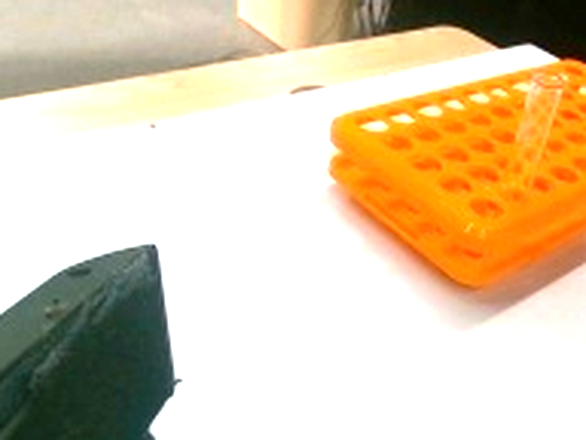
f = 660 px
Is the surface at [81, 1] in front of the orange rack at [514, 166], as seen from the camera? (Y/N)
N
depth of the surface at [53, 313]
The depth is 0.077 metres.
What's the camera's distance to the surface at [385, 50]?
0.638 metres.
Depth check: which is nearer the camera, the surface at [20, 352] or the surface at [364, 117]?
Closer: the surface at [20, 352]
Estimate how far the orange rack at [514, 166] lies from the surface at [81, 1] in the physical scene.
Looks like 2.315 metres.
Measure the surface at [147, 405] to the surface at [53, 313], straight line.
Close to 0.017 metres.
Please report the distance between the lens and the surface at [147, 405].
Maybe 0.086 metres.
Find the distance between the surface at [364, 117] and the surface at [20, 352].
It comes to 0.327 metres.
